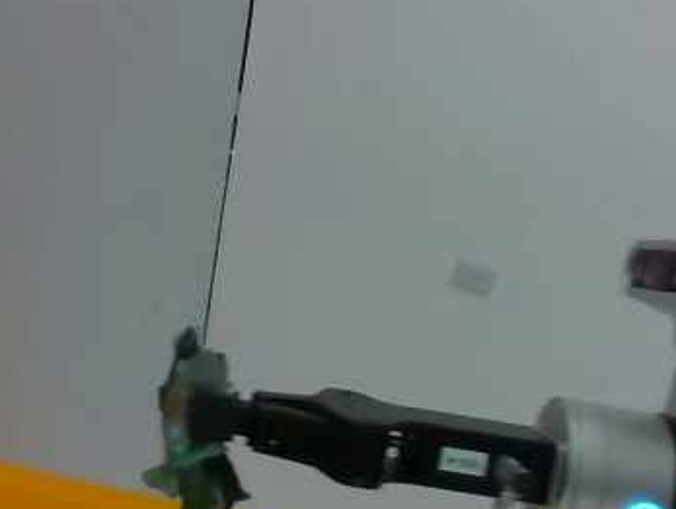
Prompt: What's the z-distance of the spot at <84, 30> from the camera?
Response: 71.5 centimetres

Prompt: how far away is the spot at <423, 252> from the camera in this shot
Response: 84.0 centimetres

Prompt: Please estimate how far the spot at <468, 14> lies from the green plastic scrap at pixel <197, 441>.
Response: 45.3 centimetres

